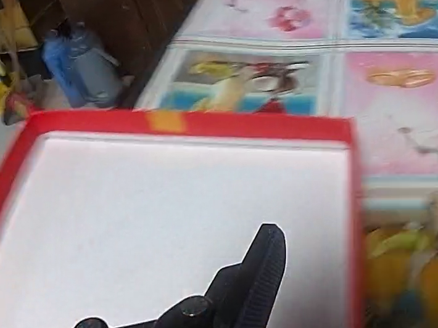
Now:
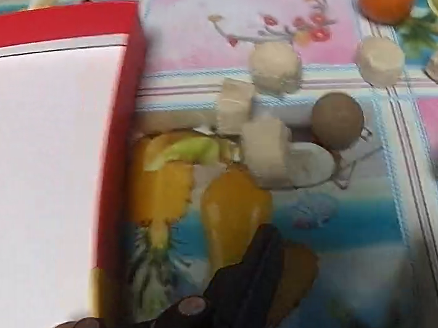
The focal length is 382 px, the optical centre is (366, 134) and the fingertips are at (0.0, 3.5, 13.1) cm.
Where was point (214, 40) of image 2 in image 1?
[407, 150]
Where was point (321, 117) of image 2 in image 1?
out of view
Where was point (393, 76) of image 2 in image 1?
out of view
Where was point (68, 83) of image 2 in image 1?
[292, 181]
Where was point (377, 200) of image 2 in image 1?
out of view
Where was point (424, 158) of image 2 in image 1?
out of view
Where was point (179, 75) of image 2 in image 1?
[384, 179]
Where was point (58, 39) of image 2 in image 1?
[271, 140]
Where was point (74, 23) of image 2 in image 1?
[289, 129]
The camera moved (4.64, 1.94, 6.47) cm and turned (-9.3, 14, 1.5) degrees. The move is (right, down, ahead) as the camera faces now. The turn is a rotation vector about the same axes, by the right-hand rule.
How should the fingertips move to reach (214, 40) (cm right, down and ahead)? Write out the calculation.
In image 1: (407, 150)
Lens distortion: too large to triangulate
Depth by eye: about 18.8 cm
Right of the camera: about -8.1 cm
Down from the camera: about -5.0 cm
From the fingertips = (right, down, depth) - fingertips = (-8.1, -5.0, 18.8) - (0.0, 3.5, 13.1) = (-8.1, -8.5, 5.7) cm
Between the fingers? no
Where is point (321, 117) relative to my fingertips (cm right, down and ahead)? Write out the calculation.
In image 1: out of view, so can't triangulate
Depth by eye: about 15.9 cm
Right of the camera = (x - centre x) * depth / focal length = (321 - 366) * 15.9 / 382 = -1.9 cm
Down from the camera = (y - centre y) * depth / focal length = (117 - 134) * 15.9 / 382 = -0.7 cm
From the fingertips = (right, down, depth) - fingertips = (-1.9, -0.7, 15.9) - (0.0, 3.5, 13.1) = (-1.9, -4.2, 2.8) cm
Between the fingers? no
